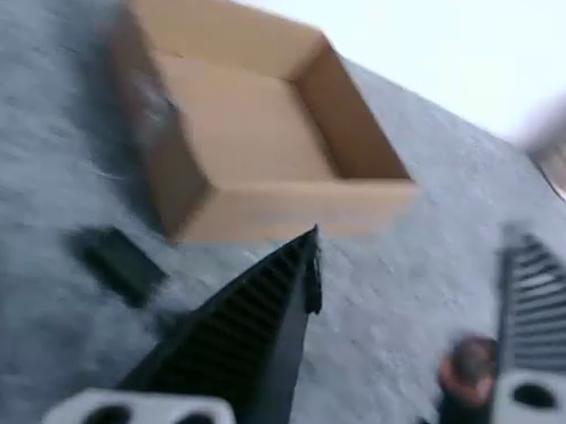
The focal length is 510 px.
Question: open gripper how much for the loose sleeve (cm)?
Answer: 1.9

Question: Depth to the loose sleeve, please. Answer in cm.
Answer: 21.5

